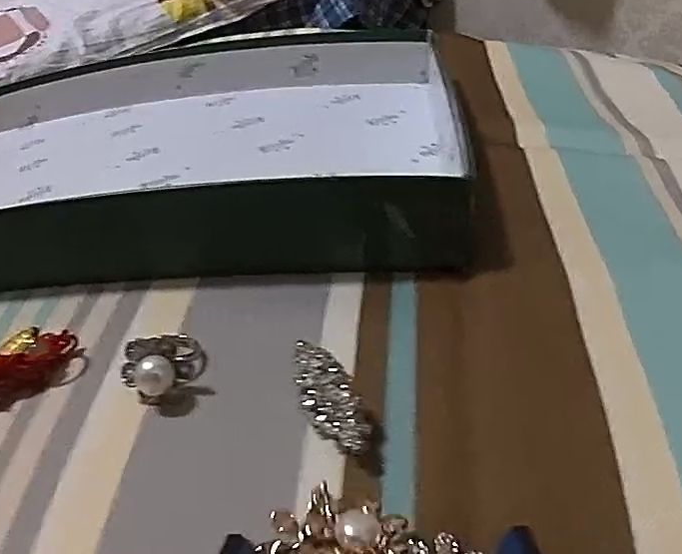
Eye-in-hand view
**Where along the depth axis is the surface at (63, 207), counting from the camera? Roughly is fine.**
19 cm

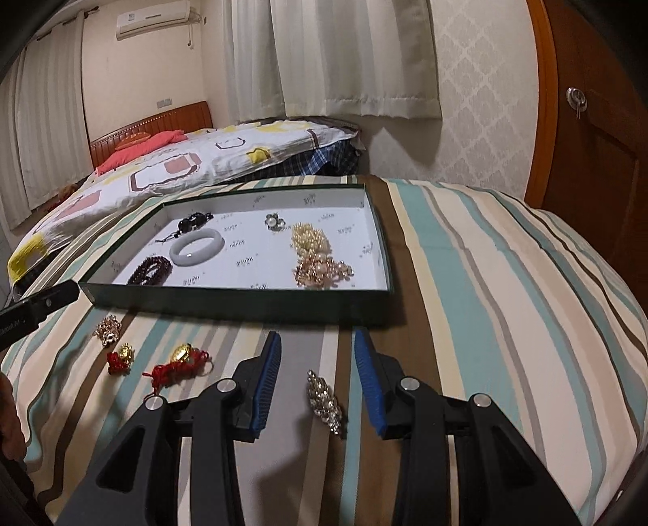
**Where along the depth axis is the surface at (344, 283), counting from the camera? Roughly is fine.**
21 cm

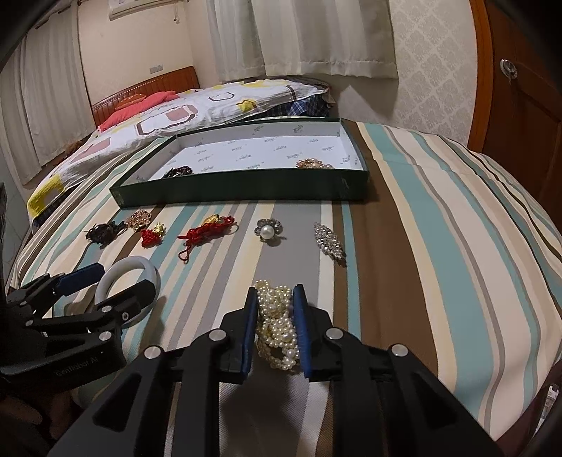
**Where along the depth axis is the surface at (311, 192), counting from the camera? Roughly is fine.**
20 cm

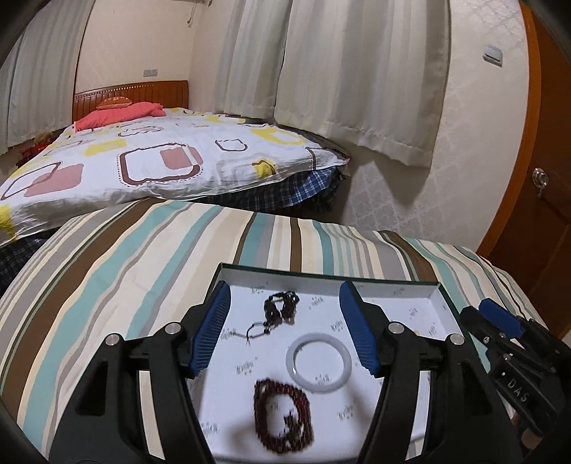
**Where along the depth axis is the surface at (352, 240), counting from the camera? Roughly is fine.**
38 cm

